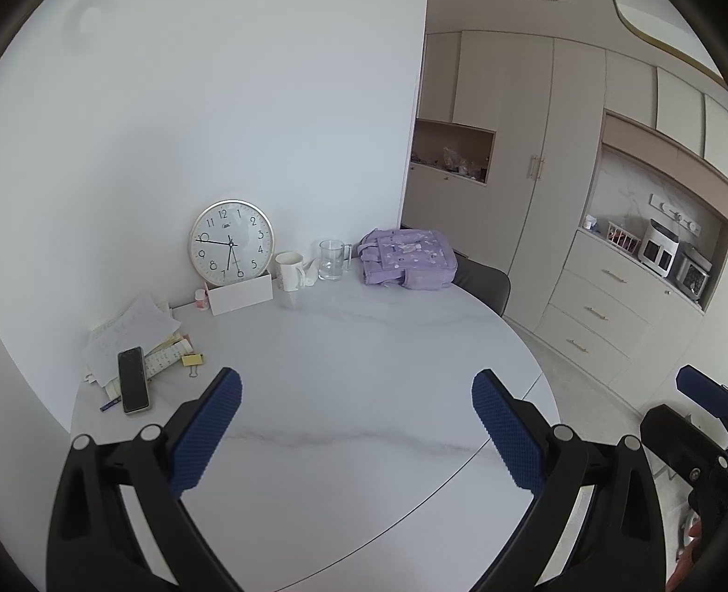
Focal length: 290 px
In camera coordinates, the white mug at pixel x=288, y=271 has a depth of 84 cm.
In camera coordinates, the white card box at pixel x=240, y=296 has a depth of 76 cm.
In camera coordinates, the spot at pixel x=374, y=523 has a depth of 35 cm.
